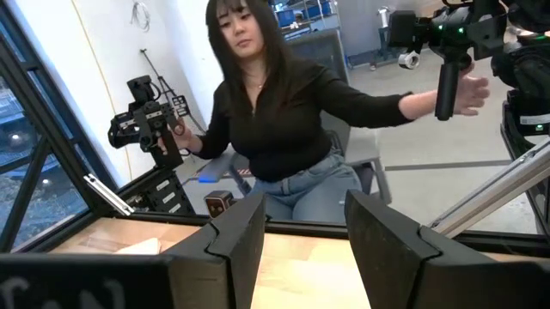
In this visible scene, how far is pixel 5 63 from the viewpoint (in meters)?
0.517

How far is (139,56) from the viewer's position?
2.257 meters

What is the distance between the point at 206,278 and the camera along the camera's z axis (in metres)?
0.045

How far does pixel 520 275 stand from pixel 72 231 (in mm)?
835

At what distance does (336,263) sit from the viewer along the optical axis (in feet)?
1.106

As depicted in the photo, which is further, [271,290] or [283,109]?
[283,109]

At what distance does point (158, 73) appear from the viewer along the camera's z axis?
7.828 ft

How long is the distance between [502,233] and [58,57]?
2.444 m

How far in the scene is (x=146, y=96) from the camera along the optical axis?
2.240 ft

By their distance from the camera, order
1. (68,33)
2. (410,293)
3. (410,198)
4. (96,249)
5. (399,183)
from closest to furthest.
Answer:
1. (410,293)
2. (96,249)
3. (410,198)
4. (399,183)
5. (68,33)

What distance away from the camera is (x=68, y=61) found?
1.900 meters

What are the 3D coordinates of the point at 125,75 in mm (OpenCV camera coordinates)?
(-1206, -658, 2195)

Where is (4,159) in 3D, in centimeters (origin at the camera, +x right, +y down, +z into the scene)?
(-197.7, 1.1, 199.6)

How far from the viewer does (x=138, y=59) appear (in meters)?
2.252

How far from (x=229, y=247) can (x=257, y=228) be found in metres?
0.023

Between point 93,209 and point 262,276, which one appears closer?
point 262,276

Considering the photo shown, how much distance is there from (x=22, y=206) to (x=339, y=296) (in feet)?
2.195

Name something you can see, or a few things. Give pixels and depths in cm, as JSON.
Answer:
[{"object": "seated person", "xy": [283, 129], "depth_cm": 71.2}]
